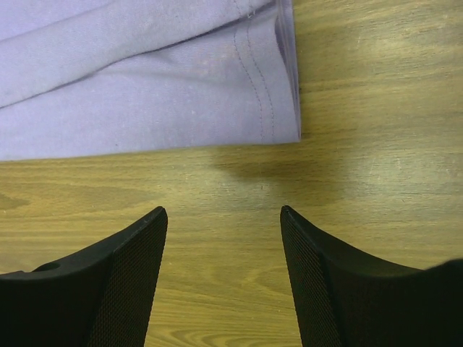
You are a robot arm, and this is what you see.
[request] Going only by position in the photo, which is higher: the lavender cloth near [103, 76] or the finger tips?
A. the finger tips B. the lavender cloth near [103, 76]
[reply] B
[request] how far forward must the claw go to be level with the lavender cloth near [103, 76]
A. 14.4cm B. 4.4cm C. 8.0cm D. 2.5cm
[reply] C
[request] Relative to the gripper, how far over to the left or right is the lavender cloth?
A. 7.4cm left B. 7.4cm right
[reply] A
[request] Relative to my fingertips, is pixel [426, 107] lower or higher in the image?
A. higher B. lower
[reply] A
